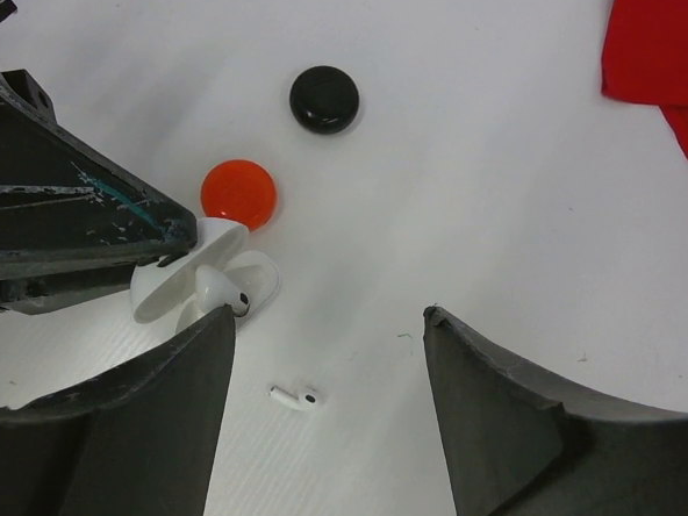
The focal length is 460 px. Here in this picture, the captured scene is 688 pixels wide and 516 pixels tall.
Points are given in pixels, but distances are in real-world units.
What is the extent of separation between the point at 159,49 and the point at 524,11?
0.286 metres

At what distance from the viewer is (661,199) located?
0.343 metres

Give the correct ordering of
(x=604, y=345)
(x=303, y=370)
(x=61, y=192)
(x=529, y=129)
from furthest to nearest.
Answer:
(x=529, y=129) > (x=604, y=345) > (x=303, y=370) > (x=61, y=192)

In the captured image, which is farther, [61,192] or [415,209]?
[415,209]

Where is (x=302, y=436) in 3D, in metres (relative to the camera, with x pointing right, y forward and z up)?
(-0.026, 0.279, -0.111)

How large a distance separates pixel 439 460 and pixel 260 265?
19.9 centimetres

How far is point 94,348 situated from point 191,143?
0.488 feet

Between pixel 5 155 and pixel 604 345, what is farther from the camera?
pixel 604 345

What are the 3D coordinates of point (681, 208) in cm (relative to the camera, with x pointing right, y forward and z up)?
(25.4, 34.4, 3.7)

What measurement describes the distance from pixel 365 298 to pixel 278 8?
0.229 metres

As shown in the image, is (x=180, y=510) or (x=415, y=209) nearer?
(x=180, y=510)

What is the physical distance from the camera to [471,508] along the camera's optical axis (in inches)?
3.98

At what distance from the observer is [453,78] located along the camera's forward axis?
347 mm

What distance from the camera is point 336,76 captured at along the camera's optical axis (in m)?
0.316

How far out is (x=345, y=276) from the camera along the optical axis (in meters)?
0.305

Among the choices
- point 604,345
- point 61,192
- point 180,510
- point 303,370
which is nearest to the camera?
point 180,510

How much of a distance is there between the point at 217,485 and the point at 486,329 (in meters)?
0.197

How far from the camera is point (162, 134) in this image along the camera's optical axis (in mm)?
312

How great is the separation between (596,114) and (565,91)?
30mm

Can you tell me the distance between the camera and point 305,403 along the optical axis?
10.84 inches

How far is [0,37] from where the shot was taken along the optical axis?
1.031ft

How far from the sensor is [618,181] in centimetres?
34.3

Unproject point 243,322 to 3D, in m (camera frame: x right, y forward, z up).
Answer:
(-0.035, 0.157, -0.022)
